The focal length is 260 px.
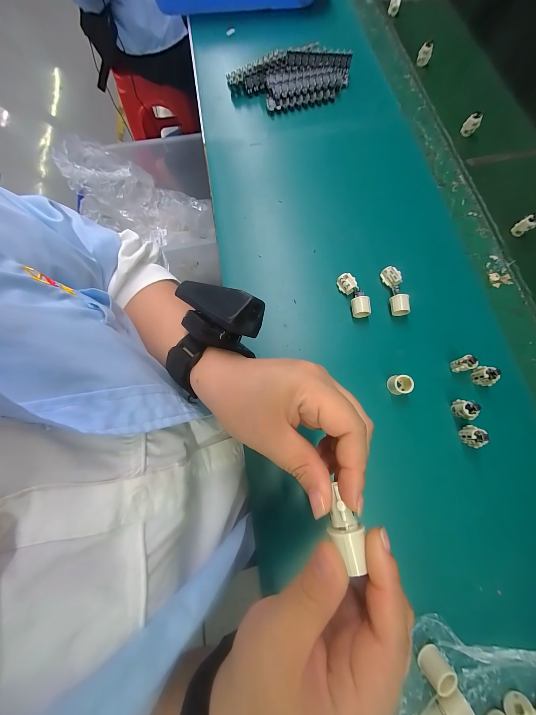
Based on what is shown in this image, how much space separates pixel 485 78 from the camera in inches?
18.37

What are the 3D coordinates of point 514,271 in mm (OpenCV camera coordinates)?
(299, -104, 310)

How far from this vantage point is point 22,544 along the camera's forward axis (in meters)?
0.122

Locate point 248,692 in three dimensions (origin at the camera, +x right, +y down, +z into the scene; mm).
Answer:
(-9, 162, 124)

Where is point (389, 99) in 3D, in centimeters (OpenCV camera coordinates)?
(17.9, -38.1, 37.7)

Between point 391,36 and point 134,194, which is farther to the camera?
point 134,194

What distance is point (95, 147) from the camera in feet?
2.722

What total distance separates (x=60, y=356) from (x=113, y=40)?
4.348ft

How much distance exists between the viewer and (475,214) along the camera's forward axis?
1.093 ft

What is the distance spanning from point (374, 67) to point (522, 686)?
770 mm

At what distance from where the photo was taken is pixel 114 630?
4.93 inches

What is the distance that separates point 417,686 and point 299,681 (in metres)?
0.186

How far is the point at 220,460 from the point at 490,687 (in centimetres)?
28.4

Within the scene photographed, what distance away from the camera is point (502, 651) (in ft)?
0.636

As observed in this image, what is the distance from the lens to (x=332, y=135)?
377mm

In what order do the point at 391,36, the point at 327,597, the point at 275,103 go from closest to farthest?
the point at 327,597 < the point at 275,103 < the point at 391,36

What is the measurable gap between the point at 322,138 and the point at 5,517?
51.6cm

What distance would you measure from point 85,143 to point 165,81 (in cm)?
40.1

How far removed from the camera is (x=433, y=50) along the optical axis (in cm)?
41.6

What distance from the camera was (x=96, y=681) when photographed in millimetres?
117

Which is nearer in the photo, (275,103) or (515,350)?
(515,350)

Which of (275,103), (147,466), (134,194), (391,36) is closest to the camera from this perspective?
(147,466)

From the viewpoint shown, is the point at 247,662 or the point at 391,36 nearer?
the point at 247,662
